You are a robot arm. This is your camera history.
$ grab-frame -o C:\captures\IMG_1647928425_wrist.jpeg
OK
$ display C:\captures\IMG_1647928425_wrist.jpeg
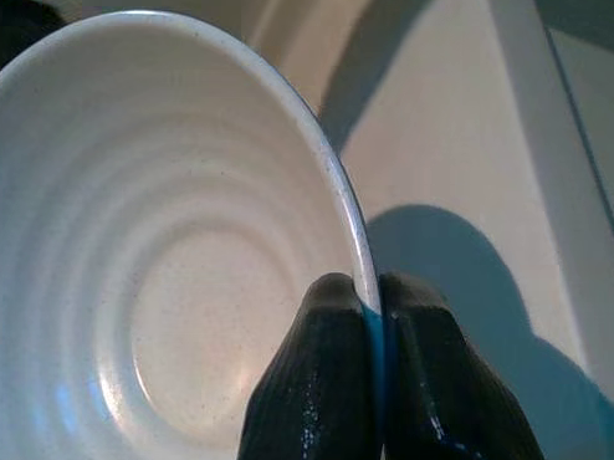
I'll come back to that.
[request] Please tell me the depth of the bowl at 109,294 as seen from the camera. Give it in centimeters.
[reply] 17.4 centimeters or so.
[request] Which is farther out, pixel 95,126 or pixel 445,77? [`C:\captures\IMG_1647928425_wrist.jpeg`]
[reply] Pixel 445,77, it's more distant.
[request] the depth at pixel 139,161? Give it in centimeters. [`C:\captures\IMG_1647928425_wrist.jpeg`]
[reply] 15.8 centimeters or so.
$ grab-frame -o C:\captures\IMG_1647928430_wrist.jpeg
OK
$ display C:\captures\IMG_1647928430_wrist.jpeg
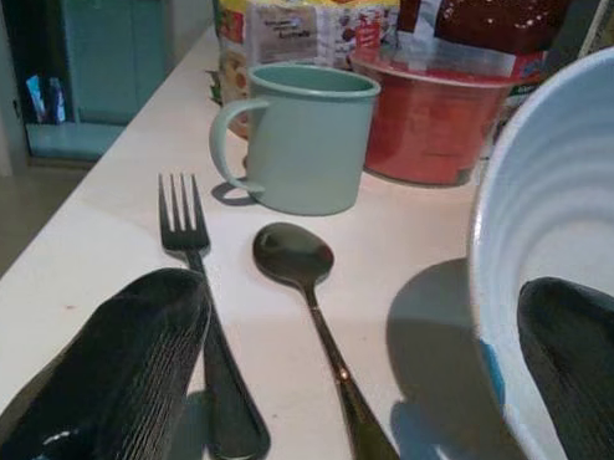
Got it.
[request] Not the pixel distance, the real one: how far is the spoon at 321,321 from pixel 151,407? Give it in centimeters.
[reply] My estimate is 16.1 centimeters.
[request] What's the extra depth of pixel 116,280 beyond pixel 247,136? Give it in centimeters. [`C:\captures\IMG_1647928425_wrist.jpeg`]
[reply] My estimate is 4.3 centimeters.
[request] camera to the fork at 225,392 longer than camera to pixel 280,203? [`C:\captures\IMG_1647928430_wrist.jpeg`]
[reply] no
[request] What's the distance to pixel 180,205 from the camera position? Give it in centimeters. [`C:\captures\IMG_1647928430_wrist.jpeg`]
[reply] Depth: 32.0 centimeters.
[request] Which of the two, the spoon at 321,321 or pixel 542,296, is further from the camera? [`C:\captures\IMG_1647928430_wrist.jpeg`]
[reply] The spoon at 321,321 lies farther out.
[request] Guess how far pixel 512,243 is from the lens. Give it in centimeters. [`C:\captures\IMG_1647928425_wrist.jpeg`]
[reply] Pixel 512,243 sits about 17.2 centimeters away.
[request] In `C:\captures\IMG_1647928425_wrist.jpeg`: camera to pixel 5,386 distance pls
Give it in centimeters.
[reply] Estimated at 17.0 centimeters.
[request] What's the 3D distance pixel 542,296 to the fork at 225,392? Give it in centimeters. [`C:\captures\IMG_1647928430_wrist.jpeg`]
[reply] Approximately 12.9 centimeters.
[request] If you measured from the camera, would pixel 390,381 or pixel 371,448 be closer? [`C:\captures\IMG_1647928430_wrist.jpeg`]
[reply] The closer one is pixel 371,448.
